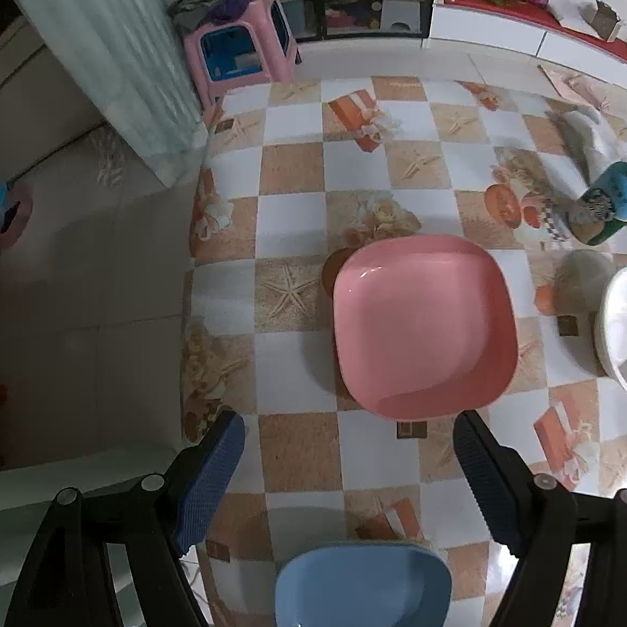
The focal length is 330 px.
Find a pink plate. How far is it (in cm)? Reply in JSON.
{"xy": [425, 332], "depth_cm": 25.7}
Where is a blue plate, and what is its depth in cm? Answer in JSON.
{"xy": [375, 601], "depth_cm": 20.7}
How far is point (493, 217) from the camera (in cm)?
27.7
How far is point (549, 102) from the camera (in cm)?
30.9
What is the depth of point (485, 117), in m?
0.30
